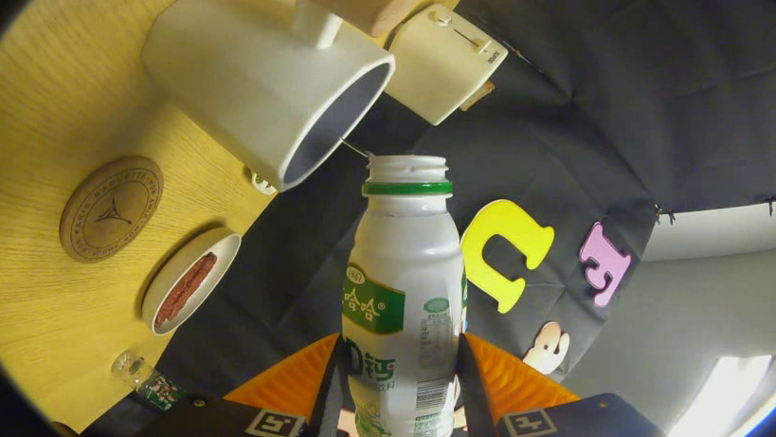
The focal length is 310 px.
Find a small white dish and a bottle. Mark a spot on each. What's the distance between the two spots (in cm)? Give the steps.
Small white dish: pixel (215, 243), depth ≈ 30.5 cm
Bottle: pixel (405, 276), depth ≈ 10.8 cm
Difference in the image plane ≈ 21.8 cm
Depth difference = 30.5 − 10.8 = 19.7 cm
Distance = √(difference in the image plane² + depth difference²) = √(21.8² + 19.7²) = 29.4 cm
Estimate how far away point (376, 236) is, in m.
0.11
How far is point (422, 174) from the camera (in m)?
0.11
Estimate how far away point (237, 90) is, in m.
0.09
